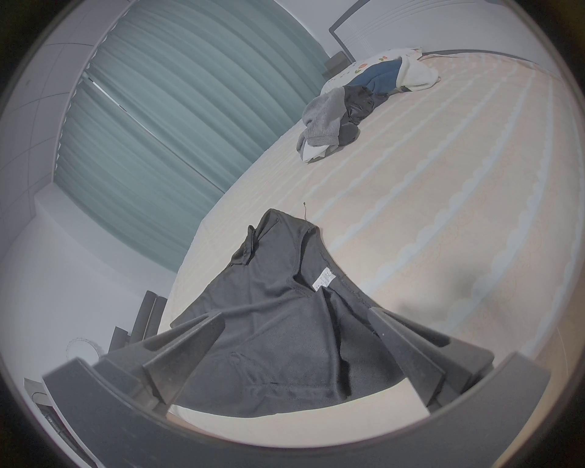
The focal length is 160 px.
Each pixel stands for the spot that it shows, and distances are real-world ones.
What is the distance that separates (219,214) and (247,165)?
2.619 ft

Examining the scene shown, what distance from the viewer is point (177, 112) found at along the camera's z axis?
1.023 m

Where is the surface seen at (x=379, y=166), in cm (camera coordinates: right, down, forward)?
(14.8, -11.5, 23.5)

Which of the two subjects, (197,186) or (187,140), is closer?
(187,140)

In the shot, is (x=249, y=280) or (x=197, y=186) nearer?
(x=249, y=280)

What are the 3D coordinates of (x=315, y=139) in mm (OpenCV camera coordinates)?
(57, -231, 349)

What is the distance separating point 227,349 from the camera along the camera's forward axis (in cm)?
21.9

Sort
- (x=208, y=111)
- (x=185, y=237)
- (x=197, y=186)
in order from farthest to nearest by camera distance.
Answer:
(x=185, y=237), (x=197, y=186), (x=208, y=111)

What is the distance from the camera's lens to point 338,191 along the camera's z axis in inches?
10.76

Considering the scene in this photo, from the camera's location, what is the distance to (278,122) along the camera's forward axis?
4.288ft

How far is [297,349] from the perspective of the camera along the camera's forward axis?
0.149 m

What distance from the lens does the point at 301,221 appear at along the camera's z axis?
27.6cm

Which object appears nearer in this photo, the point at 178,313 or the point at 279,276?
the point at 279,276

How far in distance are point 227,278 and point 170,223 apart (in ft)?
6.243

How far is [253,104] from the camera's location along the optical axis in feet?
3.833

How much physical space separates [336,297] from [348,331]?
0.039 meters

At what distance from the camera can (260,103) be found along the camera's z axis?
117.2 cm

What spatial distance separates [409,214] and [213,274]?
1.666 feet

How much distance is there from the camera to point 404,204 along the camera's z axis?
172mm

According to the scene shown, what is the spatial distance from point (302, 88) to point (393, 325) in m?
1.799

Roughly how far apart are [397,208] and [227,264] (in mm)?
415

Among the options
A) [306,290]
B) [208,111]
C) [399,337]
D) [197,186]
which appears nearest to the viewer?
[399,337]

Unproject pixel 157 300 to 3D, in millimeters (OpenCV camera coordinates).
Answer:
(-1855, 911, 1658)
